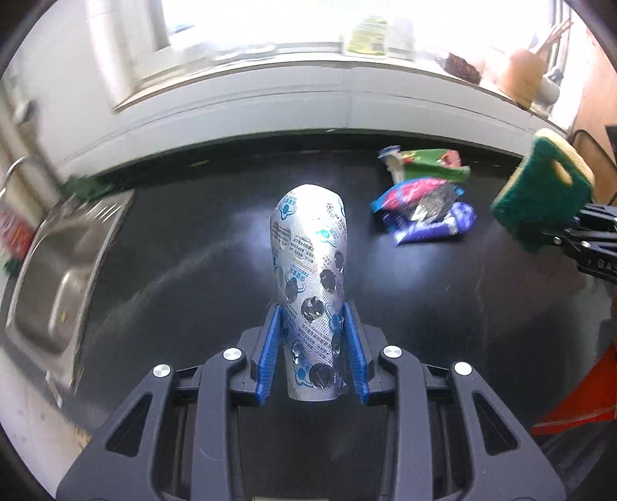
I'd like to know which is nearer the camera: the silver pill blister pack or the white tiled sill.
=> the silver pill blister pack
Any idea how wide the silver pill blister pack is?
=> approximately 3 cm
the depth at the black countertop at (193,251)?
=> approximately 30 cm
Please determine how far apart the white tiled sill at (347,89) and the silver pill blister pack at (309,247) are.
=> approximately 34 cm
